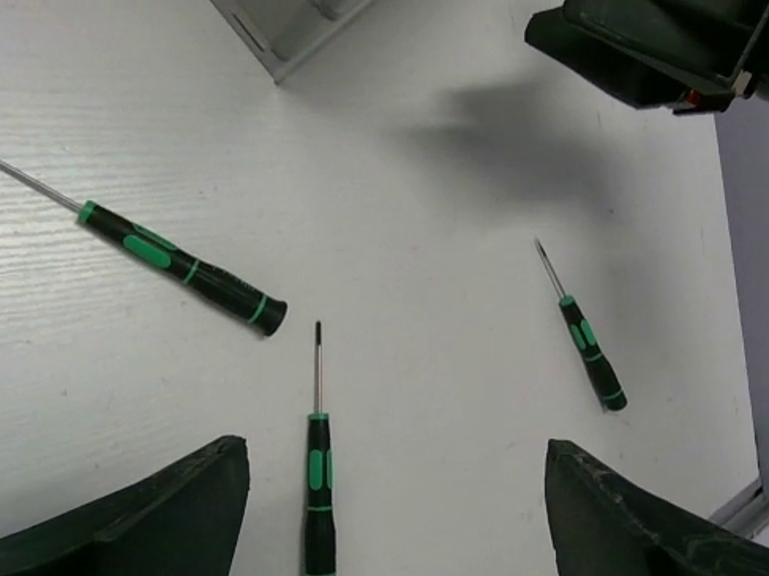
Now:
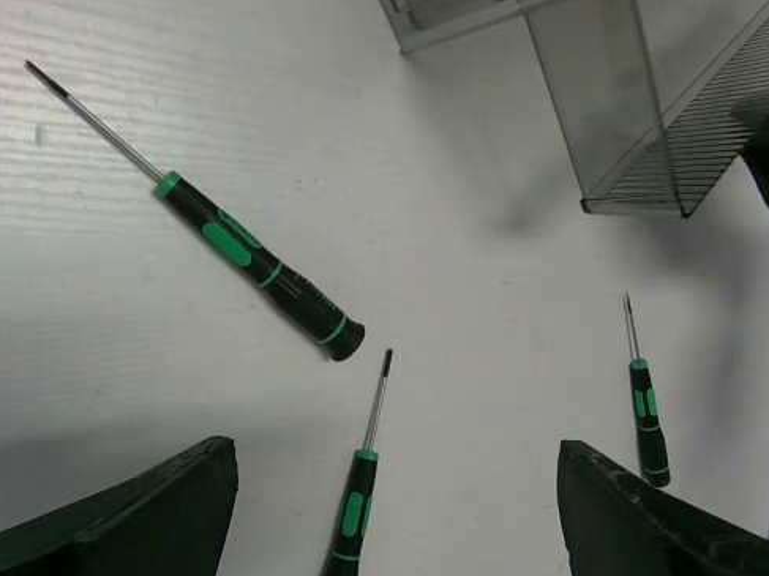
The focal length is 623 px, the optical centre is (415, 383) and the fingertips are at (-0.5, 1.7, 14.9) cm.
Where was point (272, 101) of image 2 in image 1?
[162, 132]
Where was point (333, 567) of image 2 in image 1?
[311, 520]
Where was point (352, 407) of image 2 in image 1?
[293, 376]
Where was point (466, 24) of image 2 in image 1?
[315, 46]
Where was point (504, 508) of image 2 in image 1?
[466, 449]
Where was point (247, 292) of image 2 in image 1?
[175, 291]
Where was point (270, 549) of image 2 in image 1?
[249, 512]
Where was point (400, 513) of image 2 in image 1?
[363, 465]
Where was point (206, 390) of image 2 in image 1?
[159, 380]
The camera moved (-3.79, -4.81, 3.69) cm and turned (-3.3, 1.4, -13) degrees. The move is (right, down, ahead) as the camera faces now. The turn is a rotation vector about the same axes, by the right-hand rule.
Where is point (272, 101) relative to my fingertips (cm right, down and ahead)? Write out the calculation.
Match in image 1: (162, 132)
Lens distortion: small
With the camera's turn undone = (162, 132) rotated by (3.3, -1.4, 13) degrees = (207, 32)
Disparity in y = 32 - 101 = -69 px
Pixels from centre = 32 - 383 = -351 px
Depth = (focal length * move down - pixels from centre * move ahead) / disparity = (623 * (-4.81) - (-351) * 3.69) / (-69) = (-2996.63 - (-1295.19)) / (-69) = -1701.44 / (-69) = 24.7 cm
Right of the camera = (x - centre x) * depth / focal length = (272 - 415) * 24.7 / 623 = -5.7 cm
Down from the camera = (y - centre y) * depth / focal length = (101 - 383) * 24.7 / 623 = -11.2 cm
Offset = (right, down, depth) - fingertips = (-5.7, -11.2, 24.7) - (-0.5, 1.7, 14.9) = (-5.2, -12.9, 9.8) cm
Would closing now pinch that exact spot? no
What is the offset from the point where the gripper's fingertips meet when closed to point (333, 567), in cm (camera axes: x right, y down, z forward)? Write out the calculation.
Match in image 1: (311, 520)
Lens distortion: small
With the camera's turn undone = (311, 520) rotated by (3.3, -1.4, 13) degrees = (272, 455)
Disparity in y = 455 - 567 = -112 px
Pixels from centre = 455 - 383 = 72 px
Depth = (focal length * move down - pixels from centre * move ahead) / disparity = (623 * (-4.81) - 72 * 3.69) / (-112) = (-2996.63 - 265.68) / (-112) = -3262.31 / (-112) = 29.1 cm
Right of the camera = (x - centre x) * depth / focal length = (333 - 415) * 29.1 / 623 = -3.8 cm
Down from the camera = (y - centre y) * depth / focal length = (567 - 383) * 29.1 / 623 = 8.6 cm
Offset = (right, down, depth) - fingertips = (-3.8, 8.6, 29.1) - (-0.5, 1.7, 14.9) = (-3.3, 6.9, 14.2) cm
Would closing now pinch that exact spot? no
